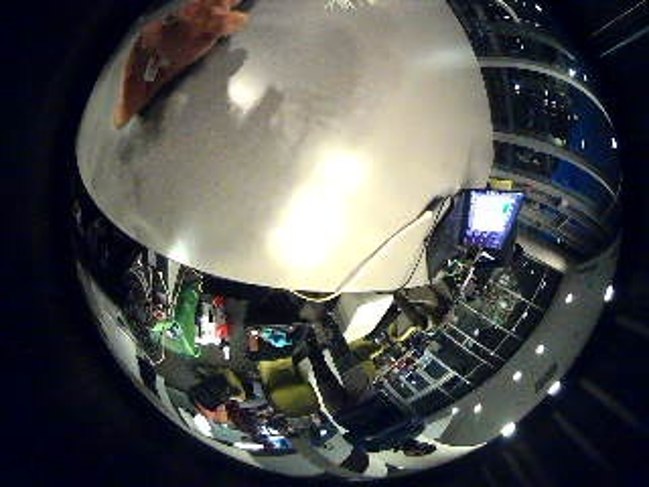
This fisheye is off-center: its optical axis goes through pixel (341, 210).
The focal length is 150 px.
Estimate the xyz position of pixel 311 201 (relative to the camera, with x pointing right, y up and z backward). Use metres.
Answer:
(-0.038, 0.002, -0.176)

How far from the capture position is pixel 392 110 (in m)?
0.197

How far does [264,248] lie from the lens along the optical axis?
6.31 inches

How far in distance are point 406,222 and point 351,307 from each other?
1119 millimetres

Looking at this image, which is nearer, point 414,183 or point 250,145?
point 250,145

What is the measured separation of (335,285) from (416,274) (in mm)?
353

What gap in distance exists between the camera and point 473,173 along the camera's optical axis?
507 mm

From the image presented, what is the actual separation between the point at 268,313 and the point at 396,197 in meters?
1.102

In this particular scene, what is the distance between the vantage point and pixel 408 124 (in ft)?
0.733

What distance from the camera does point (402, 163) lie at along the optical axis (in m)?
0.242

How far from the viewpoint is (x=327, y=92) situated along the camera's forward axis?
14.3 cm

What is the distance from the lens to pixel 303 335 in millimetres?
824

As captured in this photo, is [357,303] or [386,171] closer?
[386,171]

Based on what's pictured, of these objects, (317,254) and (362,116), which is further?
(317,254)

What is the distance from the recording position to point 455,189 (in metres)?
0.421

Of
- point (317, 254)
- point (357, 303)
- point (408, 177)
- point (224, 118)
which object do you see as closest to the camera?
point (224, 118)

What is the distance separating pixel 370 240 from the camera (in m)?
0.256

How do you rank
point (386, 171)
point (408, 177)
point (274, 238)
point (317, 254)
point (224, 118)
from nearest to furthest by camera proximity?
point (224, 118) → point (274, 238) → point (317, 254) → point (386, 171) → point (408, 177)

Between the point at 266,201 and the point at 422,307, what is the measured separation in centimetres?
163.0

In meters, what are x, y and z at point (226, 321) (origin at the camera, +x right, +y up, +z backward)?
(-0.836, -0.838, -0.710)

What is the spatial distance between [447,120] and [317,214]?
366mm

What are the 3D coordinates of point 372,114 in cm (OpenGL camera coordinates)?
(3.8, 11.8, -18.2)

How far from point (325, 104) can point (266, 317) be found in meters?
1.139
